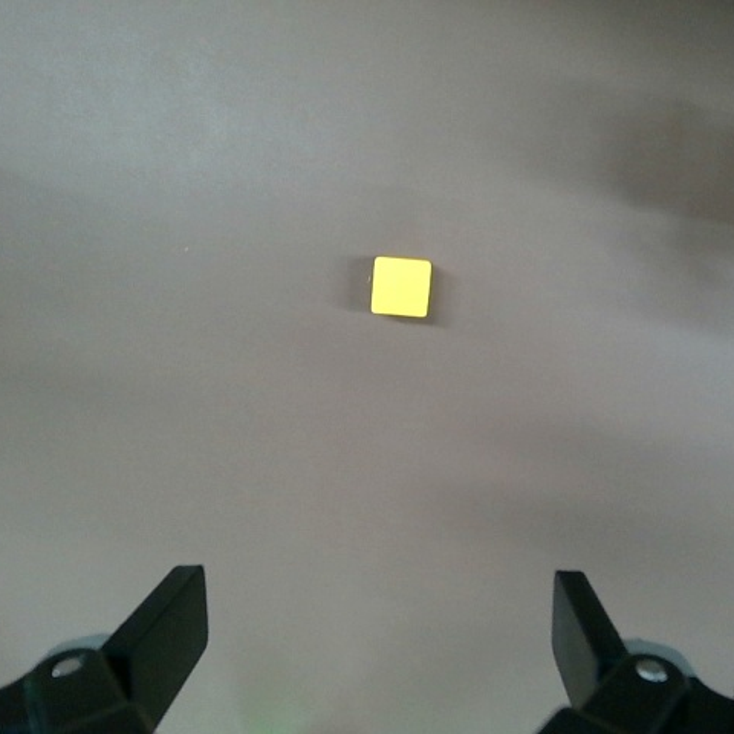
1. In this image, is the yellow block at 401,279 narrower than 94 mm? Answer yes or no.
Yes
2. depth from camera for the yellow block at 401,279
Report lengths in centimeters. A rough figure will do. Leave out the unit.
52
